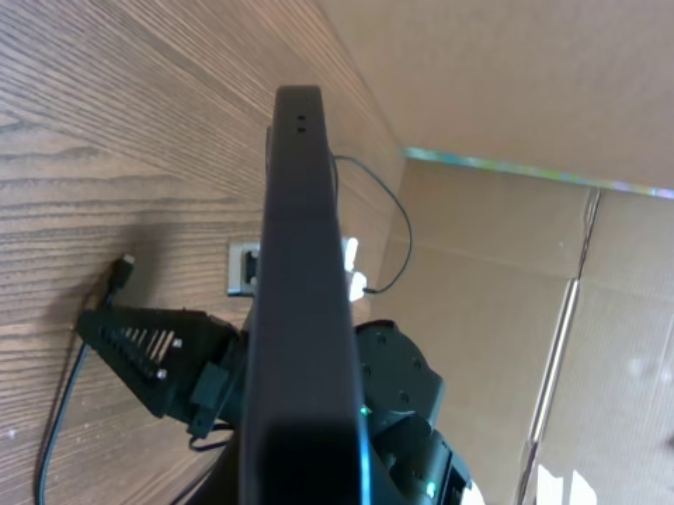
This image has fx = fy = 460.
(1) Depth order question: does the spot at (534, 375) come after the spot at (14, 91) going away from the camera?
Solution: Yes
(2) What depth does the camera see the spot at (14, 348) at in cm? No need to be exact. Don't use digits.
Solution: Twenty-six centimetres
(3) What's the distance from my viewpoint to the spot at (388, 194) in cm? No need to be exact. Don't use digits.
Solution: One hundred eight centimetres
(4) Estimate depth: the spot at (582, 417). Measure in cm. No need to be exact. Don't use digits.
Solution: One hundred four centimetres
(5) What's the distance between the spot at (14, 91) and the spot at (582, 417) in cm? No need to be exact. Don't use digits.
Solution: One hundred seventeen centimetres
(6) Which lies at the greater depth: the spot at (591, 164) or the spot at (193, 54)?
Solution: The spot at (591, 164)
